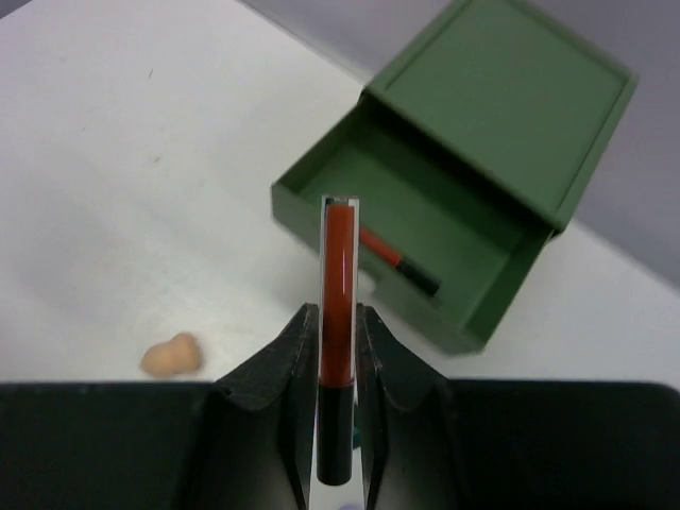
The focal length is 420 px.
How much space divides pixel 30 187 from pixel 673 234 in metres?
0.798

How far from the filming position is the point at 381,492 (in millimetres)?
70

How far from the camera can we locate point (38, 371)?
0.397 m

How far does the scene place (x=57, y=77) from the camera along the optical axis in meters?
0.517

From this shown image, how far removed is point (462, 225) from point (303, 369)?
0.310 meters

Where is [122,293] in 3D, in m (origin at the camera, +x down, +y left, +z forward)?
(0.043, 0.225, 0.438)

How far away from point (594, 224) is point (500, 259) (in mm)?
330

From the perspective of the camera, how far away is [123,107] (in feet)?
1.702

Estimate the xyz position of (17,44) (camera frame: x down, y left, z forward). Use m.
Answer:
(-0.264, 0.403, 0.523)

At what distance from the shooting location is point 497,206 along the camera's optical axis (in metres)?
0.376

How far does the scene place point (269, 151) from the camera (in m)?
0.535

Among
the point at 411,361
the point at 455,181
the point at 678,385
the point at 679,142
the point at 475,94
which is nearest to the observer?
the point at 411,361

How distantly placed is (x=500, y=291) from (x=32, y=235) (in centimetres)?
47.0

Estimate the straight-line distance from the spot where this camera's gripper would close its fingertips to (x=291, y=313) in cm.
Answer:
32.3

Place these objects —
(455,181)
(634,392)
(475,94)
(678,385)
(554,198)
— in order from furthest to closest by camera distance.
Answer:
(678,385) → (455,181) → (475,94) → (554,198) → (634,392)

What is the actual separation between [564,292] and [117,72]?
2.126 ft

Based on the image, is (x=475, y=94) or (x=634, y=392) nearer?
(x=634, y=392)

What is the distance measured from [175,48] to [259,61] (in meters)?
0.114

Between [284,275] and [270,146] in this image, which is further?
[270,146]

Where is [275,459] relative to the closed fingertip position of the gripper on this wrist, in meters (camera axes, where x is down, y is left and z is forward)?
(0.008, 0.008, -0.092)

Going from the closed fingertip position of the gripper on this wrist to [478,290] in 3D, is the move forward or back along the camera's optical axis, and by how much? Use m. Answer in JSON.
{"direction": "forward", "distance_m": 0.200}

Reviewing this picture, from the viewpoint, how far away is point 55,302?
422 mm

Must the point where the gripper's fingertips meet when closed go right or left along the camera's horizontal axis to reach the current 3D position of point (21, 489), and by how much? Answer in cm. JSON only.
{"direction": "left", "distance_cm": 2.2}

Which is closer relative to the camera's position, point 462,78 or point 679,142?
point 462,78

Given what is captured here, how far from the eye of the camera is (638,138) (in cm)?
48.4

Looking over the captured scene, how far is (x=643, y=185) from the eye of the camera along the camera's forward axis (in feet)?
1.721

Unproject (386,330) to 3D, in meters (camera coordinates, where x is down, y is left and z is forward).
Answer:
(0.021, -0.013, 0.112)
